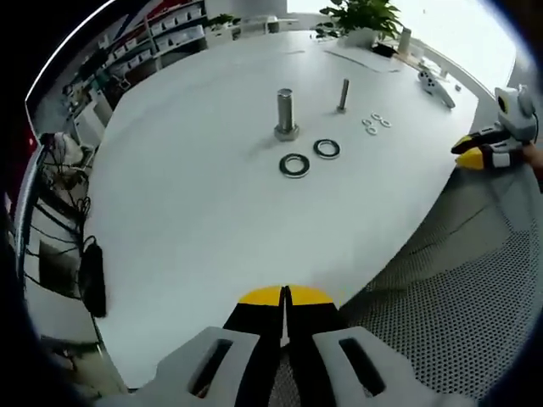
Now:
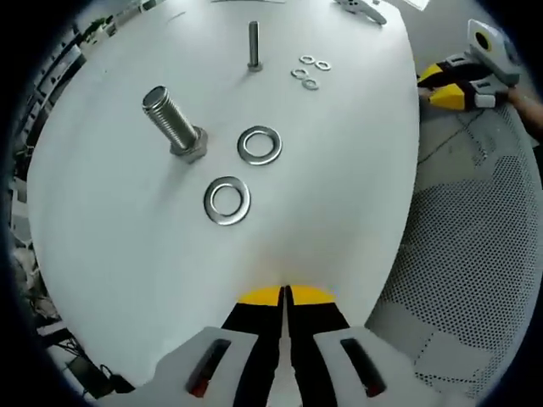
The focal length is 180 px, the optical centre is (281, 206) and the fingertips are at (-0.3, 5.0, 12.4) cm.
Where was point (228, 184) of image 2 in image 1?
[299, 158]
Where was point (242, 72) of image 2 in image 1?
[332, 109]
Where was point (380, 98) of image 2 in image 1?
[420, 157]
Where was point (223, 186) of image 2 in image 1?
[296, 158]
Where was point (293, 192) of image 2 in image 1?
[336, 178]
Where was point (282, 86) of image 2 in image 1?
[353, 126]
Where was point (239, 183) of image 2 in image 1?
[306, 161]
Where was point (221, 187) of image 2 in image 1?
[295, 158]
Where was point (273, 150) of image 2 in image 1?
[334, 154]
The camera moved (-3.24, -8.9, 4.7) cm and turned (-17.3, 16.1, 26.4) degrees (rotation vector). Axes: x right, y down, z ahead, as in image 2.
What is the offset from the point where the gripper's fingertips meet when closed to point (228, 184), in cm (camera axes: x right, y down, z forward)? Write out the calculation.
Match in image 1: (299, 158)
Lens distortion: small
Without the rotation = (299, 158) rotated by (17.3, -16.1, -26.4) degrees = (207, 101)
Disparity in y = 101 - 184 = -83 px
Pixels from centre = 101 - 206 = -105 px
Depth = (focal length · move down - pixels from centre · move ahead) / disparity = (180 · (-8.9) - (-105) · 4.7) / (-83) = (-1602 - (-493.5)) / (-83) = -1108.5 / (-83) = 13.4 cm
Right of the camera ≈ -4.1 cm
Down from the camera ≈ -1.7 cm
From the fingertips = (right, down, depth) - fingertips = (-4.1, -1.7, 13.4) - (-0.3, 5.0, 12.4) = (-3.8, -6.7, 1.0) cm
Between the fingers? no
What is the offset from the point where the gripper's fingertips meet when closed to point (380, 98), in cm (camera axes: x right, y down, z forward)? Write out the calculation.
Match in image 1: (420, 157)
Lens distortion: too large to triangulate
Depth ≈ 16.2 cm
Right of the camera ≈ 11.9 cm
Down from the camera ≈ -12.9 cm
From the fingertips = (right, down, depth) - fingertips = (11.9, -12.9, 16.2) - (-0.3, 5.0, 12.4) = (12.2, -17.9, 3.8) cm
Between the fingers? no
